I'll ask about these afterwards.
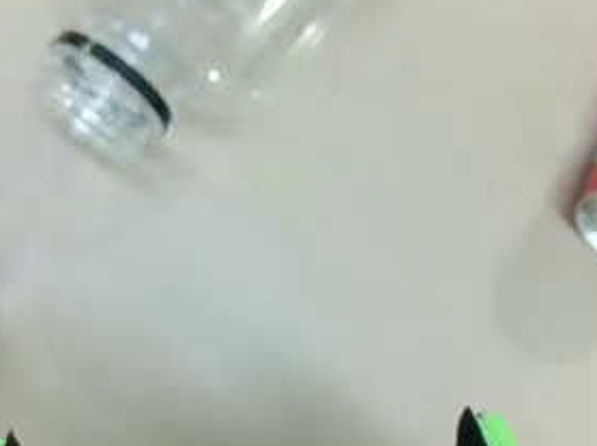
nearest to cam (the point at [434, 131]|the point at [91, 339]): The point at [91, 339].
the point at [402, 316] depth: 0.264m.
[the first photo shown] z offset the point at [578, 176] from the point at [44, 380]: 0.055m.
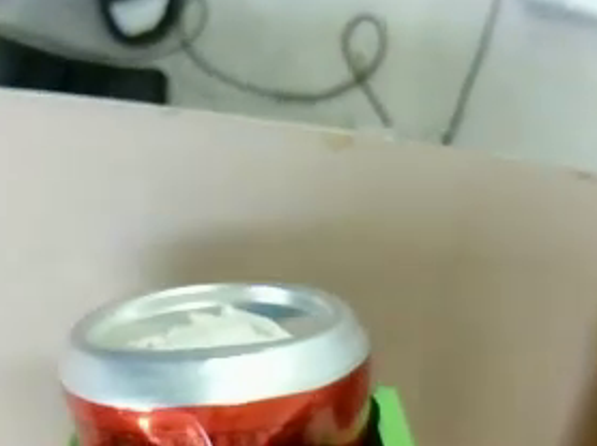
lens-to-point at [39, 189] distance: 0.164m.
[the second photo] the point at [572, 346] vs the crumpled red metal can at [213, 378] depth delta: 0.064m.
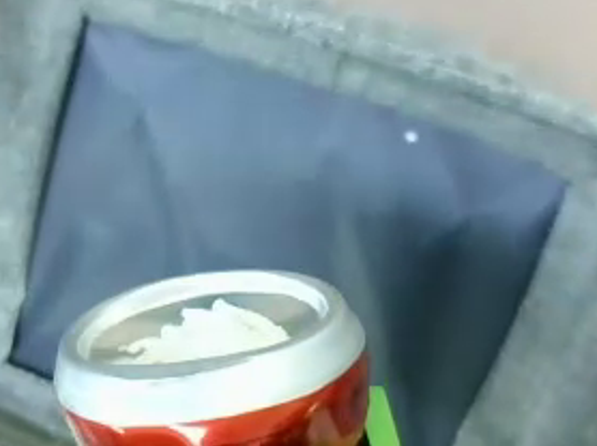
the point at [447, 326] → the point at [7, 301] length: 0.190m.
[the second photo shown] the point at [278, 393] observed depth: 0.114m.
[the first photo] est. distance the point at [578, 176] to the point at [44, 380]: 0.207m.
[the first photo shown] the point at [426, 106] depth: 0.278m.
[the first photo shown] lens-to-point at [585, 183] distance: 0.289m.
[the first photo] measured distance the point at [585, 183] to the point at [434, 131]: 0.065m.
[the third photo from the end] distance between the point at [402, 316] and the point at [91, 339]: 0.104m.
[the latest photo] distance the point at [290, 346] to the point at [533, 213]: 0.206m.
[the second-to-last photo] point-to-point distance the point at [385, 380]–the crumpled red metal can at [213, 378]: 0.073m.
